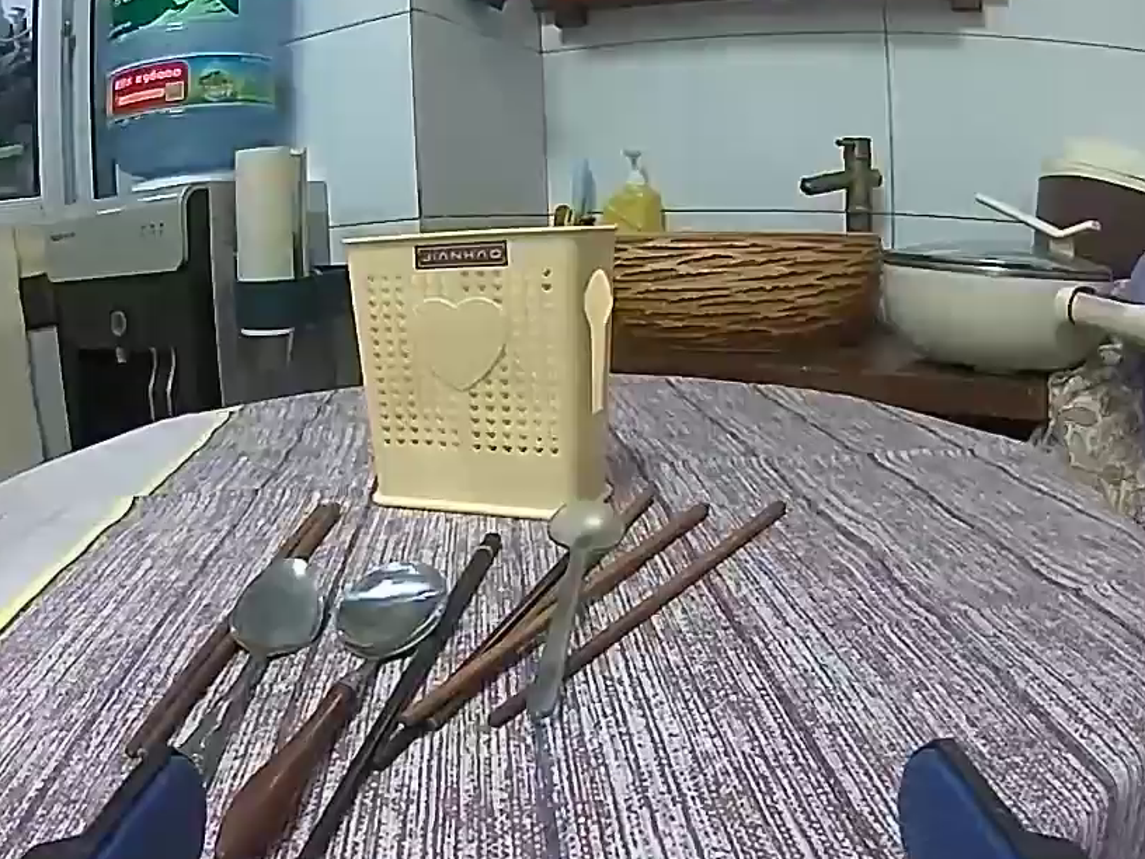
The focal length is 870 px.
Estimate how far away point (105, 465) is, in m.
0.61
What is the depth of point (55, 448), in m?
1.15
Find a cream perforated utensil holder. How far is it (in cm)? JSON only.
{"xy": [480, 341], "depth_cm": 44.5}
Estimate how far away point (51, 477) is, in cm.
58.2
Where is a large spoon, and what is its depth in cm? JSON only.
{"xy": [394, 601], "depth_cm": 32.6}
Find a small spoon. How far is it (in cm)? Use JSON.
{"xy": [583, 525], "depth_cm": 42.4}
